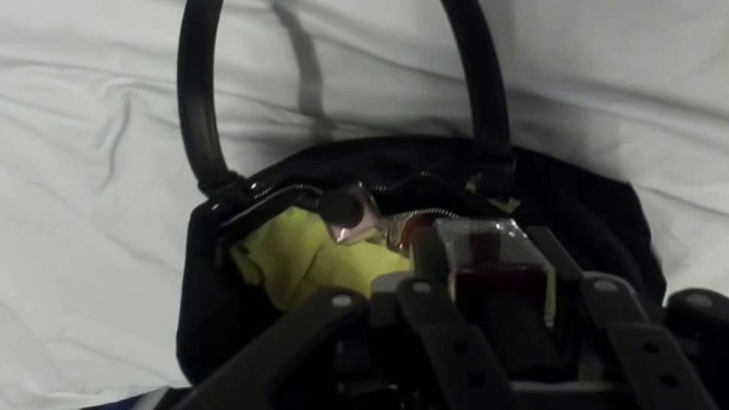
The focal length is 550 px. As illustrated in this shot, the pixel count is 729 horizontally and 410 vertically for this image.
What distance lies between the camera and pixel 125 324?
557 millimetres

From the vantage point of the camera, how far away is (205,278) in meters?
0.289

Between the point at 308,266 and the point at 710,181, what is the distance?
29.5 cm

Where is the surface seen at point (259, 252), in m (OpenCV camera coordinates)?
(-0.075, 0.034, 0.398)

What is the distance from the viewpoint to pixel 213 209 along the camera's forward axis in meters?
0.264

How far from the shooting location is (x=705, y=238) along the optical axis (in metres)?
0.382

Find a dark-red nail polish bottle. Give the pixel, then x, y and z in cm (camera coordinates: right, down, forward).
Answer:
(500, 281), at (3.5, 2.0, 14.0)

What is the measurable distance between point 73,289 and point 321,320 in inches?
19.98

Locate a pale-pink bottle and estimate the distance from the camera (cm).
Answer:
[358,220], 28.9 cm

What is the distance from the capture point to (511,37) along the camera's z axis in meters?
0.337

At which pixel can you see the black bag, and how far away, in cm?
(388, 156), 28.6 cm

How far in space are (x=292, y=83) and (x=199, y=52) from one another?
15.3cm

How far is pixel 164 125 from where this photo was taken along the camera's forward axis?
0.414 metres

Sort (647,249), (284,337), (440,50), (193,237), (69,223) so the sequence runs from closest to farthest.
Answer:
1. (284,337)
2. (193,237)
3. (440,50)
4. (647,249)
5. (69,223)

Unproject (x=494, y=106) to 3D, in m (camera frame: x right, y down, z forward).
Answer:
(0.054, -0.041, 0.225)

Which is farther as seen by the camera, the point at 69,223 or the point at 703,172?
the point at 69,223

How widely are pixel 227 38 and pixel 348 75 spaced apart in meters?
0.084

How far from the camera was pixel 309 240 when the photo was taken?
0.423m

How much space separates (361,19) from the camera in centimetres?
34.4
